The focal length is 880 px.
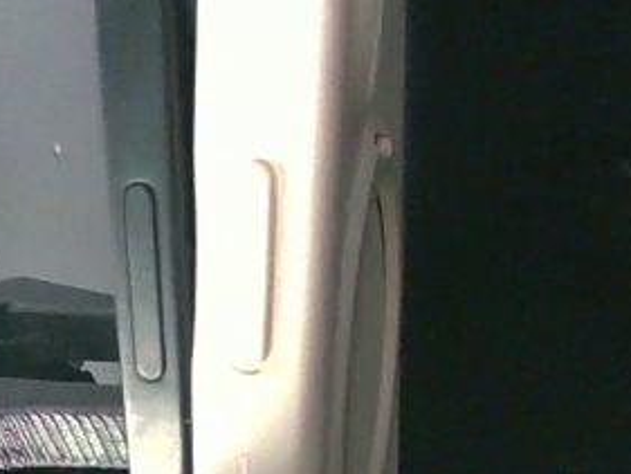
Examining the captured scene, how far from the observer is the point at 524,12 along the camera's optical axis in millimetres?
117

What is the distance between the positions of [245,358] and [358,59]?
1.07 inches

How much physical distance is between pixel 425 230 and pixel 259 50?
7.1 centimetres

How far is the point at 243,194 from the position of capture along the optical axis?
0.247 ft

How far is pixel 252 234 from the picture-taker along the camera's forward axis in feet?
0.247

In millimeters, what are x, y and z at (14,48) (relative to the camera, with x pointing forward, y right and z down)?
(426, -149, -94)

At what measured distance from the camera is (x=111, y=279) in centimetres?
30.7

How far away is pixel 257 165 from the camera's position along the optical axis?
0.074 meters

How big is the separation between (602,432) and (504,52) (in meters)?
0.050

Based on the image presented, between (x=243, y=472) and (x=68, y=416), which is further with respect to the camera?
(x=68, y=416)

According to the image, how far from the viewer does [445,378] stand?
5.43 inches

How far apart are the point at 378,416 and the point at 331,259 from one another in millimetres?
32

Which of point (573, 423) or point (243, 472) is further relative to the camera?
point (573, 423)

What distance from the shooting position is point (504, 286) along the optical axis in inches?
4.92

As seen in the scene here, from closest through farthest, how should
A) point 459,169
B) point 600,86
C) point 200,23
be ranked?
point 200,23 → point 600,86 → point 459,169

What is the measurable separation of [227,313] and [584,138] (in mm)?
55

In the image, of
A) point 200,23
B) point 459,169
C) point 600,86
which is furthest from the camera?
point 459,169

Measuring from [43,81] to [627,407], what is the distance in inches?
12.45

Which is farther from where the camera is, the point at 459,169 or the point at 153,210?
the point at 459,169

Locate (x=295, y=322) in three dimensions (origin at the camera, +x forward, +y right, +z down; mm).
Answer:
(76, -2, 7)

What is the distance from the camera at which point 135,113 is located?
7.9cm

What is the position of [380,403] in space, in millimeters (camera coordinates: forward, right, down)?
(102, 7, 19)

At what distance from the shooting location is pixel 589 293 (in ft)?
0.366
